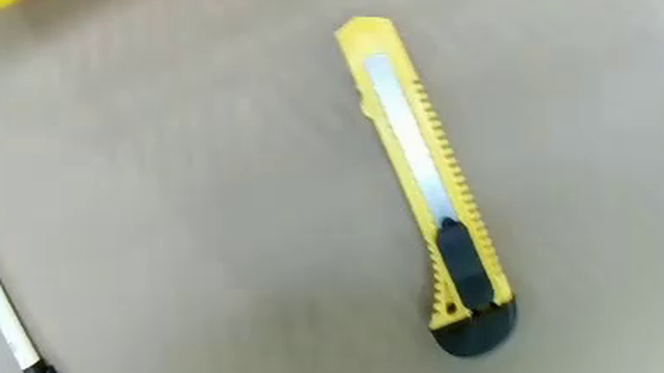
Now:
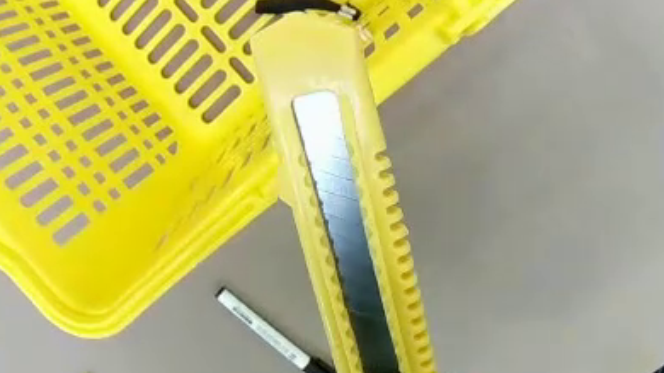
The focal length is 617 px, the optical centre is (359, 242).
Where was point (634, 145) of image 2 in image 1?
[619, 216]
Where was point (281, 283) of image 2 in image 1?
[31, 233]
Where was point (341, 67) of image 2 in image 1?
moved
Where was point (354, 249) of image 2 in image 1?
moved
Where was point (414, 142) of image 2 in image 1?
[274, 83]
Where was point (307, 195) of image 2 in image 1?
moved
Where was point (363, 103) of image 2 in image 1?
moved
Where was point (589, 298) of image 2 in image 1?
out of view
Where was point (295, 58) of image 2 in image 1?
moved
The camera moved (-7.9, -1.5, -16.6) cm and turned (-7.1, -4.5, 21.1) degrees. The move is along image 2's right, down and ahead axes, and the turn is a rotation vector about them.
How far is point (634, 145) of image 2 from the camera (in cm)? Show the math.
Same point in image 1: (619, 216)
Lens distortion: too large to triangulate
Estimated depth ~ 39.3 cm
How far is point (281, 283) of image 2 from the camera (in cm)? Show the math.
Same point in image 1: (31, 233)
Lens distortion: too large to triangulate
Estimated depth ~ 45.1 cm
